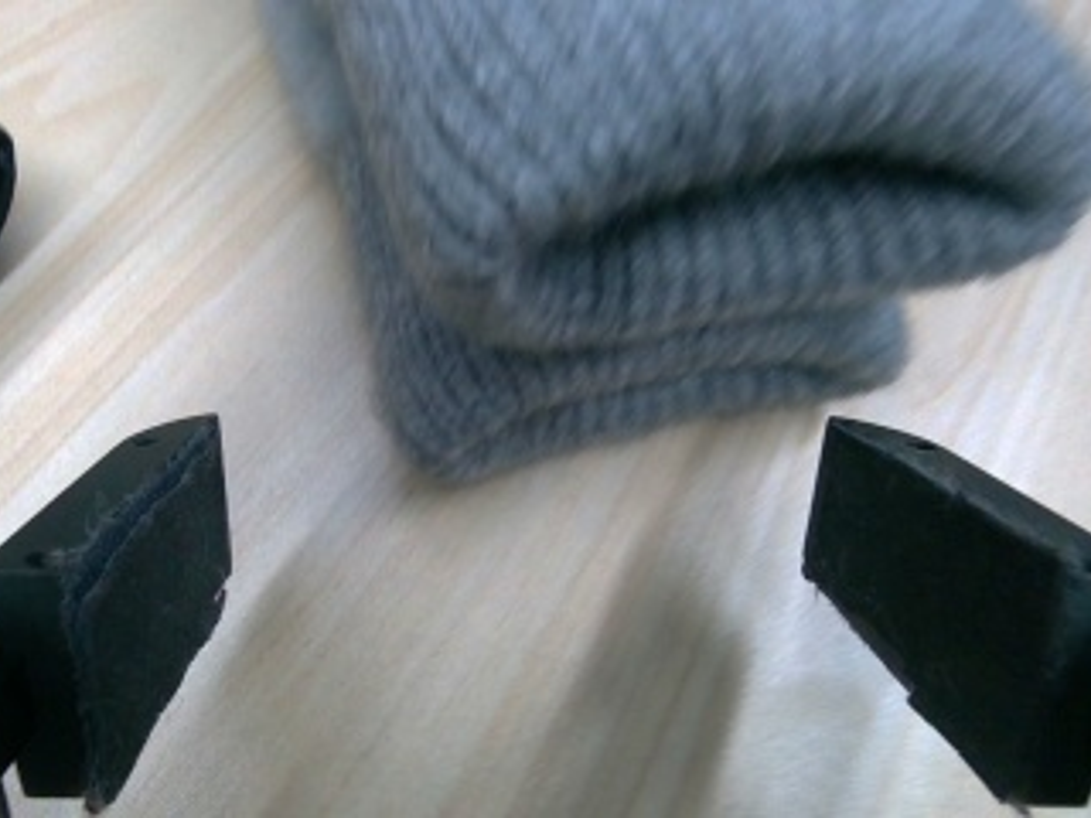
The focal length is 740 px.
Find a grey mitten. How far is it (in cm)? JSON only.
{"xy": [686, 189], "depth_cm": 8.9}
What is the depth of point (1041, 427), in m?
0.135
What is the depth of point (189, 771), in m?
0.104
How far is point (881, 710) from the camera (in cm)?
11.2
